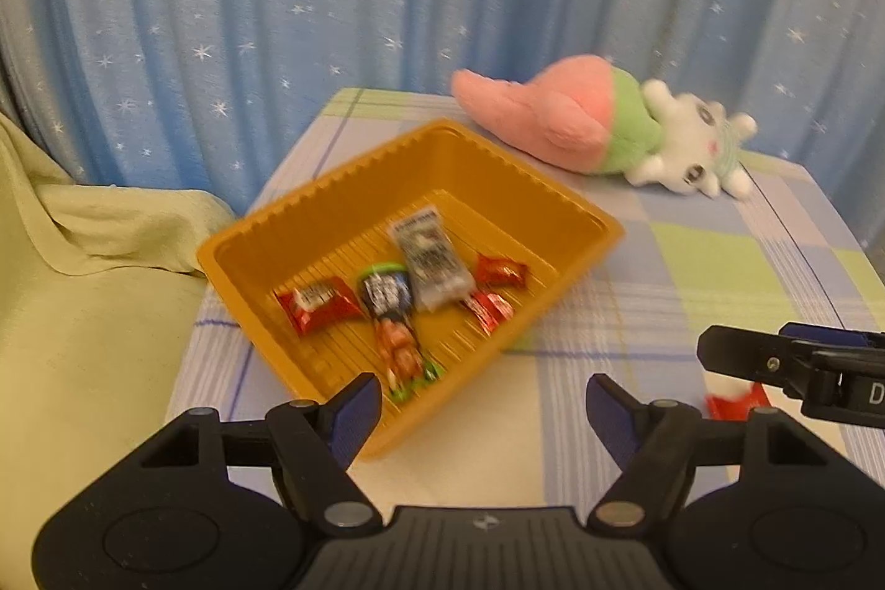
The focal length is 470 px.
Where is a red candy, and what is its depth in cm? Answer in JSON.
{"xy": [315, 305], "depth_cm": 31.8}
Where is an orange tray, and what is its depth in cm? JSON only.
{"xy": [495, 205], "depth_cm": 43.2}
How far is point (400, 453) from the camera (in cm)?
28.8
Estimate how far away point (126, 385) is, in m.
0.594
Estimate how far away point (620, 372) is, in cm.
35.2
